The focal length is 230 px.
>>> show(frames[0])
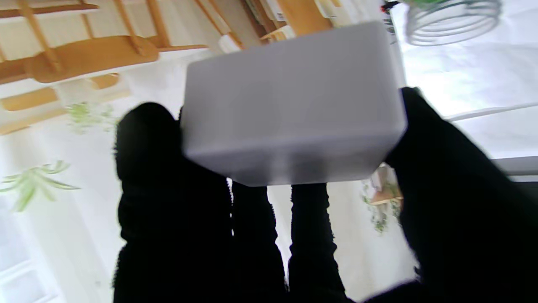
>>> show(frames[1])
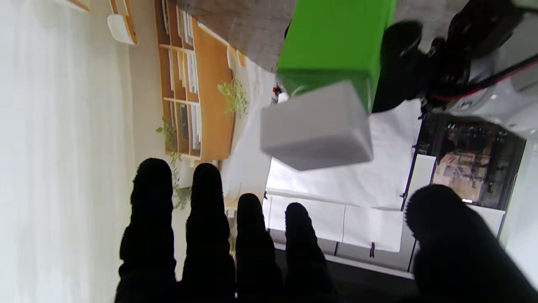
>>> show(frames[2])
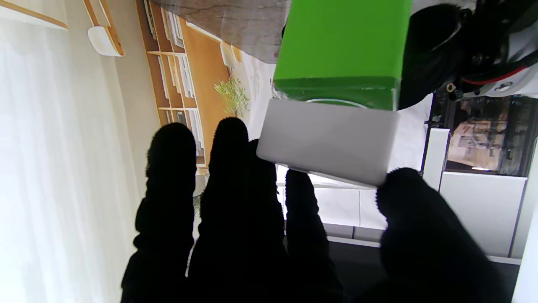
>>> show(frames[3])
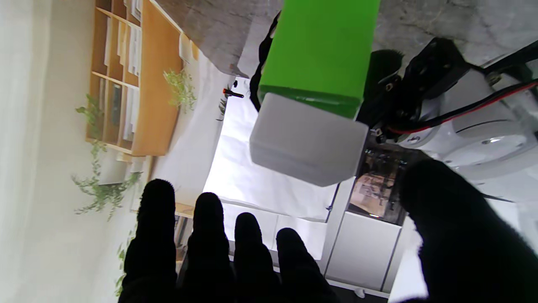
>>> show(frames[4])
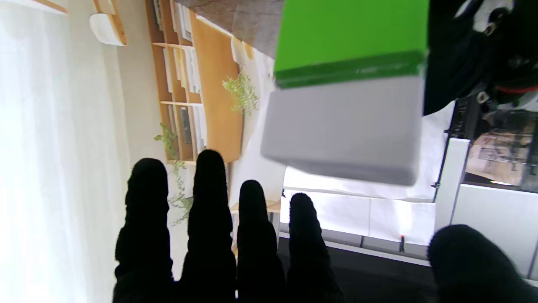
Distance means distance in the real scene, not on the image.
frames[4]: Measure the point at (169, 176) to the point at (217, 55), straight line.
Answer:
0.339 metres
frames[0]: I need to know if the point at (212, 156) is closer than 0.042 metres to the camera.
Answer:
No
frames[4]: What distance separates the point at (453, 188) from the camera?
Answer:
3.438 metres
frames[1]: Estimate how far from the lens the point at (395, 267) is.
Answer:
3.672 metres
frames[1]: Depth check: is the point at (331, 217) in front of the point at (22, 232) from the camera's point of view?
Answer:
No
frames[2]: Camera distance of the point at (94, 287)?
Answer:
0.315 metres
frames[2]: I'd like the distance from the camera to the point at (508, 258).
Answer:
3.327 metres
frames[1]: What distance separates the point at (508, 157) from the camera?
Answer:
3.602 metres
